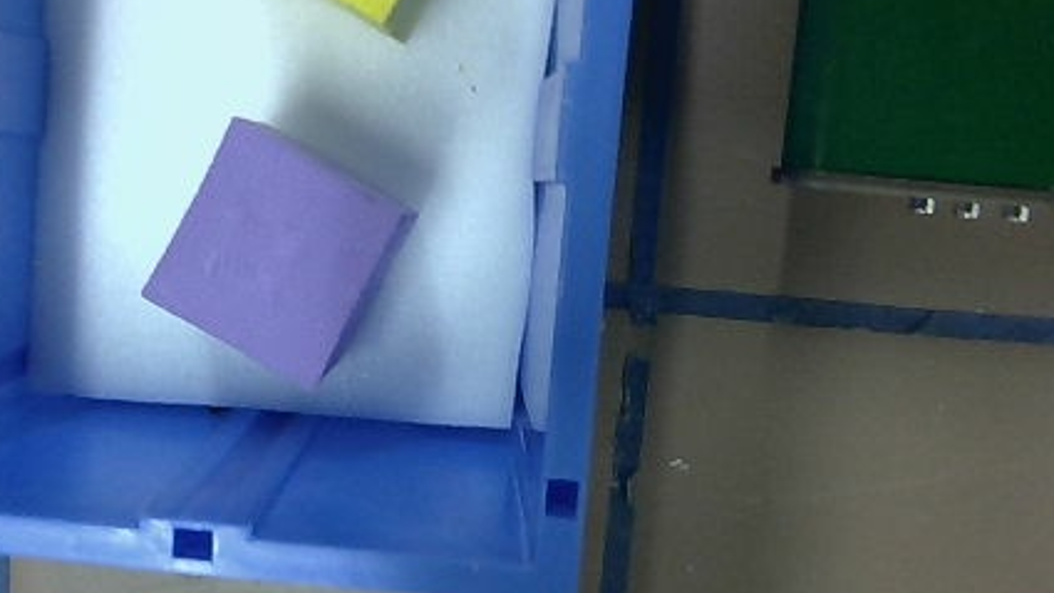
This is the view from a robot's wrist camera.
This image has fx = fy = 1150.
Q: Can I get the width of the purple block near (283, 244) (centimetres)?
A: Roughly 5.9 cm.
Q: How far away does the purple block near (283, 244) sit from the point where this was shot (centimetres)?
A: Looks like 34.2 cm.
